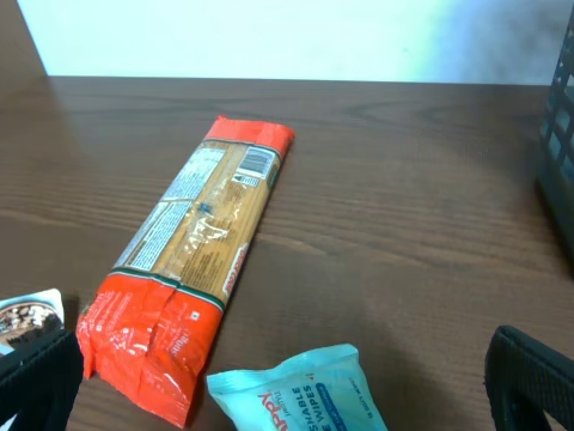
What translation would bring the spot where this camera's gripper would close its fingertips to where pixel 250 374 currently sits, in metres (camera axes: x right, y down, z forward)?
(-0.013, 0.048, 0.106)

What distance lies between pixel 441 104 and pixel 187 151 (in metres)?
0.320

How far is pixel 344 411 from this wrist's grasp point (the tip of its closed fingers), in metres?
0.107

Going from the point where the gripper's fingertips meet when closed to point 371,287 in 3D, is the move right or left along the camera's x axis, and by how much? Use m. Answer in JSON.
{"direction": "right", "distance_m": 0.066}

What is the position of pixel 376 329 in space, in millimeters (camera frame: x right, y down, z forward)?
(57, 73, 252)

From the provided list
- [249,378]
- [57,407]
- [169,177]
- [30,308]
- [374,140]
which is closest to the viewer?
[57,407]

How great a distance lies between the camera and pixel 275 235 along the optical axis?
32.3 cm

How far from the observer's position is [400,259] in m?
0.299

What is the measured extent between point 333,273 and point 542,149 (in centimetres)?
21.9

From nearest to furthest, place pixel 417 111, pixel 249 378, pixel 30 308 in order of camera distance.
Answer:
pixel 249 378 → pixel 30 308 → pixel 417 111

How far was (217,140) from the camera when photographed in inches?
15.36

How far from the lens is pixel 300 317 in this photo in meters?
0.259

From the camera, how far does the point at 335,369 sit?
0.662ft

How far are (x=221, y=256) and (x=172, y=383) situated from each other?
9.7cm

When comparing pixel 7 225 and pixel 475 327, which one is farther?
pixel 7 225

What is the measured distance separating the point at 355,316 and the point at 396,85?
1.299 ft

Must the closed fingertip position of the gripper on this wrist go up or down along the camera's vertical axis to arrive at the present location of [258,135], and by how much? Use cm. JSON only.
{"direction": "up", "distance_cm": 11.5}

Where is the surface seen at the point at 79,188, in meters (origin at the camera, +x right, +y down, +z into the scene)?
(-0.213, -0.028, 0.385)

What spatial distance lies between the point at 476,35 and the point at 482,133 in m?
0.160

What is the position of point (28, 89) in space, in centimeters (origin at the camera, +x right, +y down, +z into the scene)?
(-42.3, -20.6, 60.6)

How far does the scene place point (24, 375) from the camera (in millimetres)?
75

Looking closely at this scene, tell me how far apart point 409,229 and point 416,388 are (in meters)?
0.136

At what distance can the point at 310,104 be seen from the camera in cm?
51.4

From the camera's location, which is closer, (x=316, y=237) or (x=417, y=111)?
(x=316, y=237)

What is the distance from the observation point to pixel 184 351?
21.7 centimetres

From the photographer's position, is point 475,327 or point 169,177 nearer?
point 475,327

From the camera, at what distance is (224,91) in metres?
0.562
